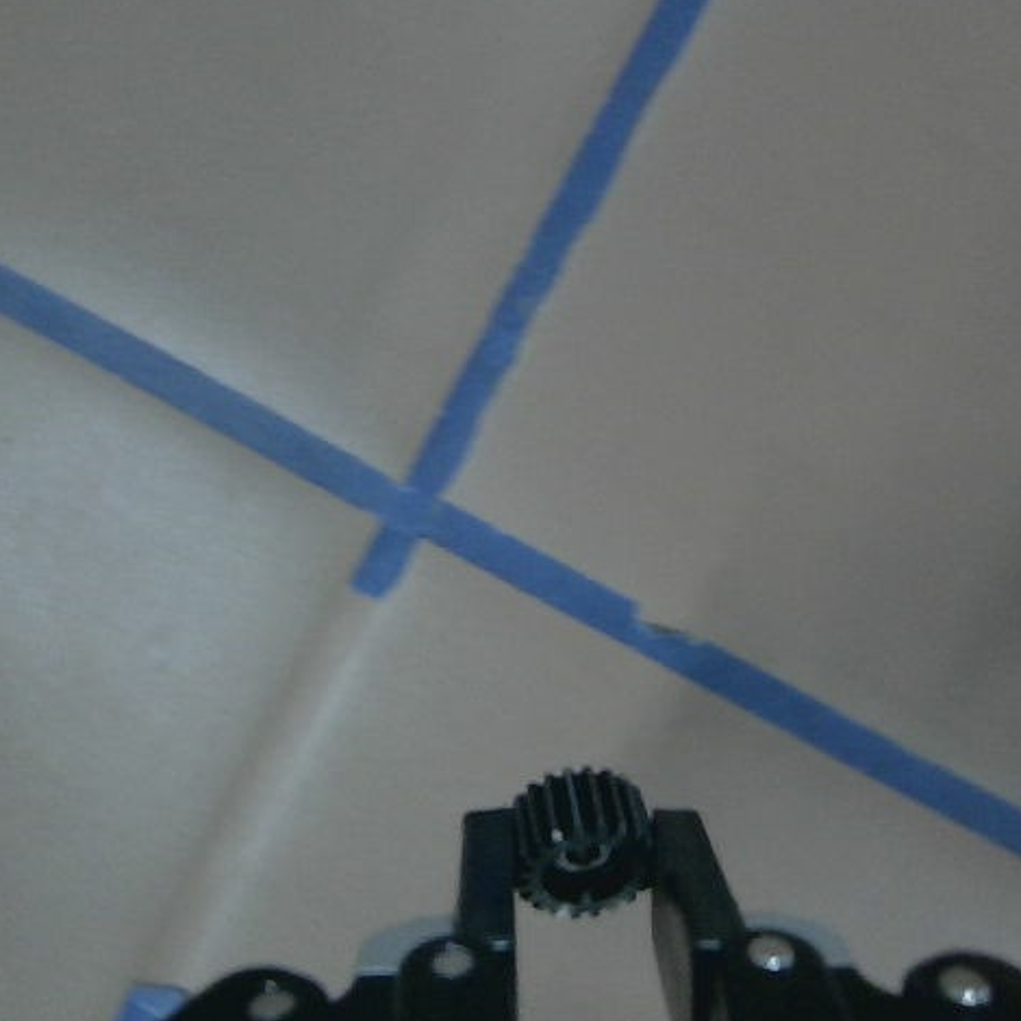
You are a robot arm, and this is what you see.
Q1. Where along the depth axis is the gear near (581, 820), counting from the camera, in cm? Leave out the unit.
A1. 14.7

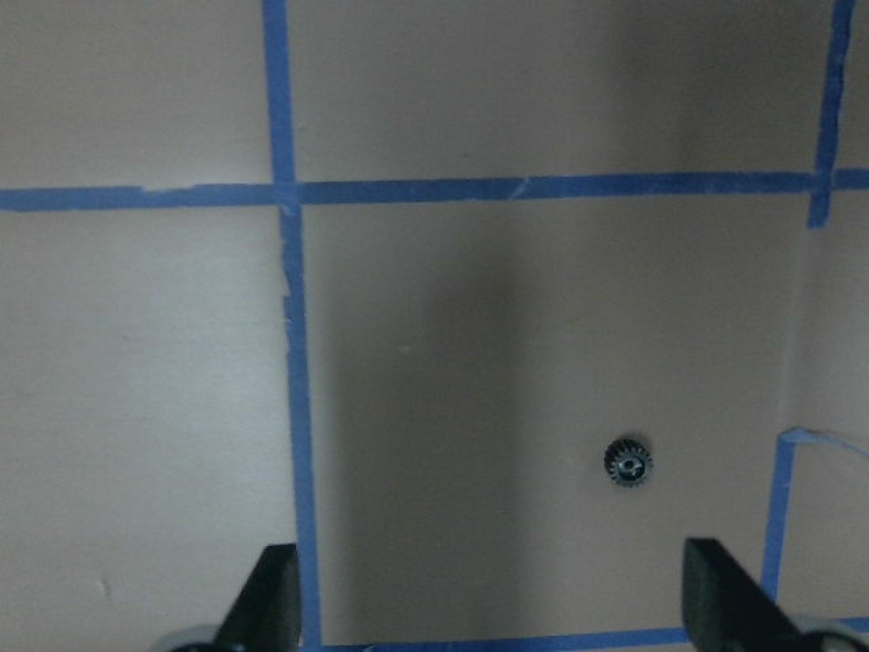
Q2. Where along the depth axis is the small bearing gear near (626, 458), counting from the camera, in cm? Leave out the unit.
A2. 31.2

